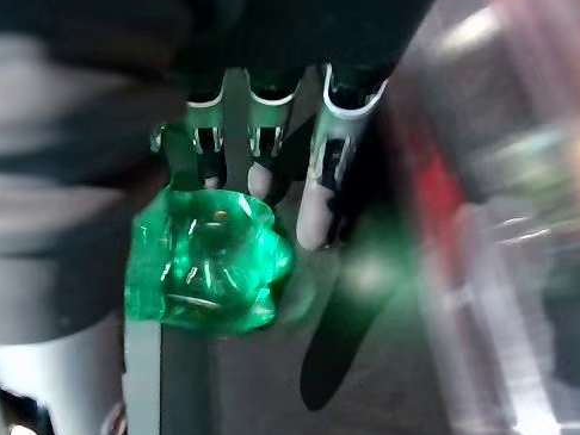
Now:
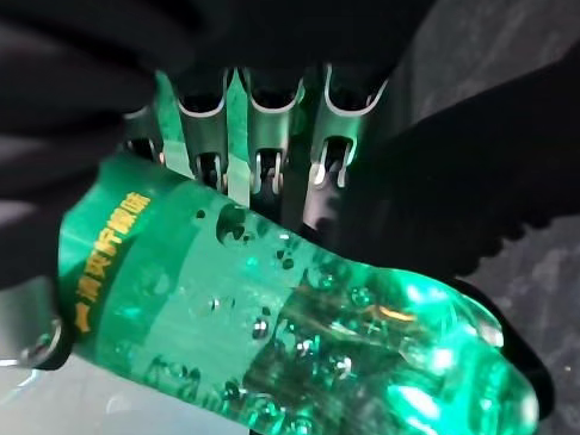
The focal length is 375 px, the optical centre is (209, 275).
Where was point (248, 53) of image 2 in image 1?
on the gripper
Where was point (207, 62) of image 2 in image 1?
on the gripper
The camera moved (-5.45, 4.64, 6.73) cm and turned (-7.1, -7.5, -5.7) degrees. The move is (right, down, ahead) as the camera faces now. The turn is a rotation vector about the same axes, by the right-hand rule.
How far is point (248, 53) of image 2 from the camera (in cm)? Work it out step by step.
Same point in image 1: it moves with the camera, so can't triangulate
Depth by eye ~ 6.5 cm
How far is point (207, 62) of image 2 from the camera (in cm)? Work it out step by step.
Same point in image 1: it moves with the camera, so can't triangulate
Depth by eye ~ 6.5 cm
